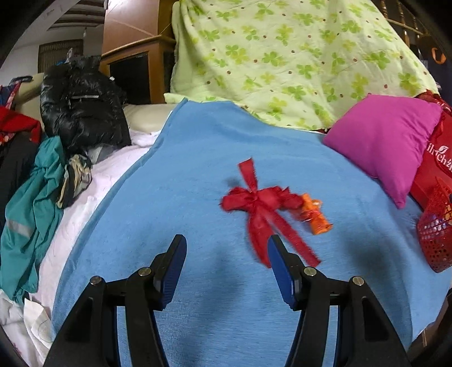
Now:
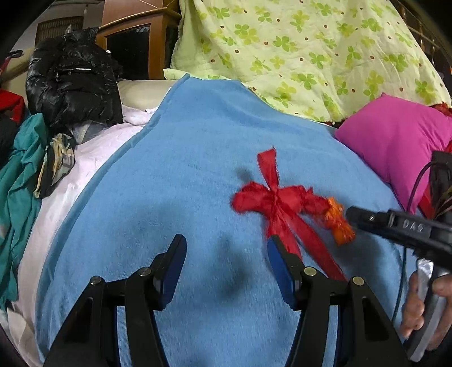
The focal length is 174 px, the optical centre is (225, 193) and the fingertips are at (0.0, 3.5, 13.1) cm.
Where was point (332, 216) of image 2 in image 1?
[307, 210]
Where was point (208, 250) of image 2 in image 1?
[203, 247]
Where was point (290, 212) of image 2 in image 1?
[268, 208]
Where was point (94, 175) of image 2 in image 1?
[110, 189]
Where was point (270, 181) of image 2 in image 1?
[250, 185]
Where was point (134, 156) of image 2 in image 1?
[143, 173]
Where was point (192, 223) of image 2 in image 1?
[189, 224]
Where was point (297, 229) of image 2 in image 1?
[275, 222]
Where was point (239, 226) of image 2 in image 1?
[227, 223]
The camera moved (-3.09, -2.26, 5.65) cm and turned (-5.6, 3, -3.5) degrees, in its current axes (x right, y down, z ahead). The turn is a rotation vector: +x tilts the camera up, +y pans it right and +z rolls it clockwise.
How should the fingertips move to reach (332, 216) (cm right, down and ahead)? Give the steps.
In image 1: (307, 210)
Lens distortion: too large to triangulate
Depth by eye ≈ 19.8 cm
Right of the camera ≈ 14.3 cm
Down from the camera ≈ 3.1 cm
From the fingertips = (right, down, depth) - fingertips = (14.3, 3.1, 19.8) - (0.0, 3.5, 13.1) = (14.3, -0.4, 6.7) cm
Would the fingertips close on that exact spot? no
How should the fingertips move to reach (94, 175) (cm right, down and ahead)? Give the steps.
In image 1: (110, 189)
Lens distortion: too large to triangulate
Depth by eye ≈ 22.9 cm
Right of the camera ≈ -21.9 cm
Down from the camera ≈ -3.1 cm
From the fingertips = (right, down, depth) - fingertips = (-21.9, -3.1, 22.9) - (0.0, 3.5, 13.1) = (-21.9, -6.6, 9.8) cm
Would the fingertips close on that exact spot? no
